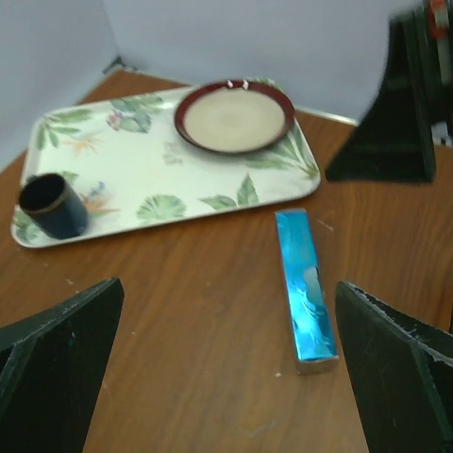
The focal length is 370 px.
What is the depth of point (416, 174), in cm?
24.0
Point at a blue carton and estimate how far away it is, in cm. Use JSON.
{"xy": [315, 346], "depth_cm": 36.6}
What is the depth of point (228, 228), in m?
0.51
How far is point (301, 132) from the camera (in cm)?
59.8
